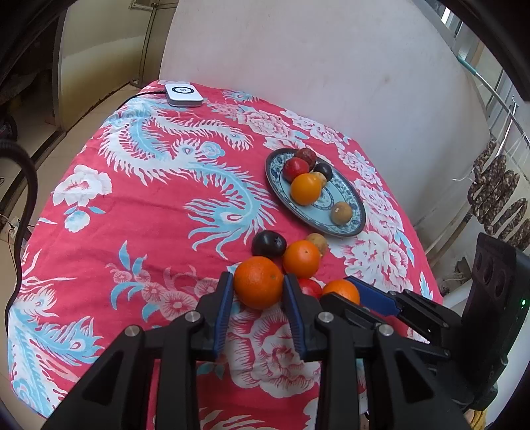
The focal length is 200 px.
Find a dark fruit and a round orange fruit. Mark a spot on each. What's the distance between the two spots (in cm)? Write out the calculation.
Dark fruit: at (269, 244), depth ~ 15.0 cm
Round orange fruit: at (343, 287), depth ~ 13.9 cm
Offset across the image ~ 6.6 cm
Depth offset = 15.0 - 13.9 = 1.1 cm
Distance = sqrt(offset across the image**2 + depth offset**2) = sqrt(6.6**2 + 1.1**2) = 6.7 cm
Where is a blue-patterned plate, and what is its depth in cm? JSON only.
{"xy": [337, 190], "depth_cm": 27.2}
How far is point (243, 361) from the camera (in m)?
0.11
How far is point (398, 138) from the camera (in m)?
0.49
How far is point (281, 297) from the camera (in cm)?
12.3
